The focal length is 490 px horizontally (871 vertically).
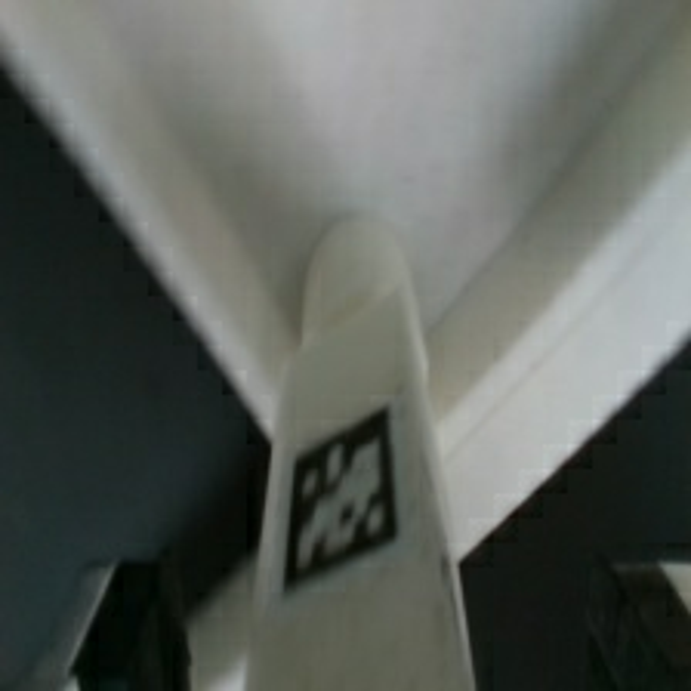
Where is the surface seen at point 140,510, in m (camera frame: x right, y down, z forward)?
(-0.075, 0.034, 0.174)

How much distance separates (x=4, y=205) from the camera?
140 millimetres

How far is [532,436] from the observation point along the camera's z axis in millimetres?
135

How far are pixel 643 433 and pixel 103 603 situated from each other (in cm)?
17.2

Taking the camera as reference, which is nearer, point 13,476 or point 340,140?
point 340,140

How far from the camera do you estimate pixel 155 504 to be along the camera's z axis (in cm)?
17.4

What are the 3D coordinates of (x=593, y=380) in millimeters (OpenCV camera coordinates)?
(65, 6, 130)

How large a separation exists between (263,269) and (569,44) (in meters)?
0.093

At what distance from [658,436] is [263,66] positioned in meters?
0.152

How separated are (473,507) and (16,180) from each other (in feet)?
0.461

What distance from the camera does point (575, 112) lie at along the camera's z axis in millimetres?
138

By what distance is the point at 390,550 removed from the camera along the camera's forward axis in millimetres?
77

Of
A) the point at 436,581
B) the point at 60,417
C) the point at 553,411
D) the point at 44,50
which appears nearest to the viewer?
the point at 436,581

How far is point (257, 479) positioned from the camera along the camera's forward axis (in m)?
0.172

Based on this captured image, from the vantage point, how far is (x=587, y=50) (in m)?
0.133

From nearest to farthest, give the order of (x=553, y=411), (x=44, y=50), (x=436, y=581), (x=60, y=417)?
(x=436, y=581), (x=44, y=50), (x=553, y=411), (x=60, y=417)

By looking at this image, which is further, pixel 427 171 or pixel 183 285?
pixel 427 171

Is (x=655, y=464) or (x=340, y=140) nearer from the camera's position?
(x=340, y=140)

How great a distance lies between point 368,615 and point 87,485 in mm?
136

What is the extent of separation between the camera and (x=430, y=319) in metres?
0.155

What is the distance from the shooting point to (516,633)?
200 mm

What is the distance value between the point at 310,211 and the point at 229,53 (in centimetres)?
3.2

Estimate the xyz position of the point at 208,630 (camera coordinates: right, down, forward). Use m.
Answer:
(-0.053, 0.061, 0.181)
